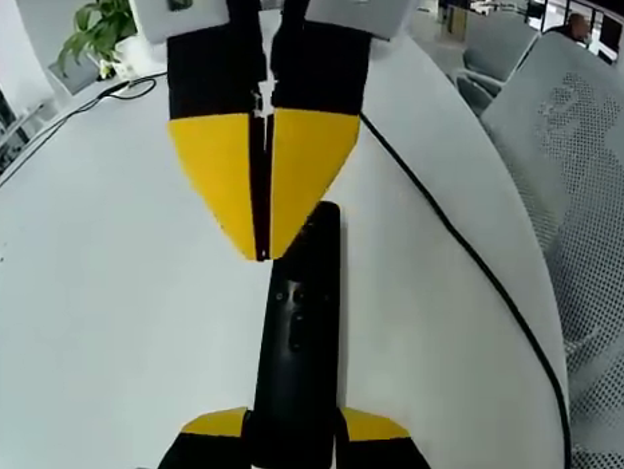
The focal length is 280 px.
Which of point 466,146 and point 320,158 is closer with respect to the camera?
point 320,158

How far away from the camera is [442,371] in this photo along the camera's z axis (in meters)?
0.13

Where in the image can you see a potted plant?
[102, 26]

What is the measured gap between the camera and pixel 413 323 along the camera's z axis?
14.6cm

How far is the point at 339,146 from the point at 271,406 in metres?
0.12

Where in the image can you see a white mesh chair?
(617,233)

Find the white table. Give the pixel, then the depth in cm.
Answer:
[97, 327], 15.3 cm

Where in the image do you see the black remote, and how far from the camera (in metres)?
(297,353), 0.129 metres

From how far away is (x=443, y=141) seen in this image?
0.26 m

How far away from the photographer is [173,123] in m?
0.07

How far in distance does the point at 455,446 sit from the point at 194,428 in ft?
0.42

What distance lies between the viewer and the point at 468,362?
0.13 m

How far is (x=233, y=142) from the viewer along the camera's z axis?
0.07 meters

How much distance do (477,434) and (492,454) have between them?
18 mm

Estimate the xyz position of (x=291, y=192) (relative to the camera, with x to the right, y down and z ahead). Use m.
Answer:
(-0.006, -0.012, 0.078)

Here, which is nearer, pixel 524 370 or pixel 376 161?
pixel 524 370

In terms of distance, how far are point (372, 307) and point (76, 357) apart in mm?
212

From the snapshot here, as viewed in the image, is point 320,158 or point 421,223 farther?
point 421,223

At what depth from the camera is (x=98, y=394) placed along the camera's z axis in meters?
0.12

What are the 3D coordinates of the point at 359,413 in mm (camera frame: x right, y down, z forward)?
(19, 68, 92)

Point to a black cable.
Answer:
(484,267)

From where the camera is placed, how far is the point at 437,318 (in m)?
0.15
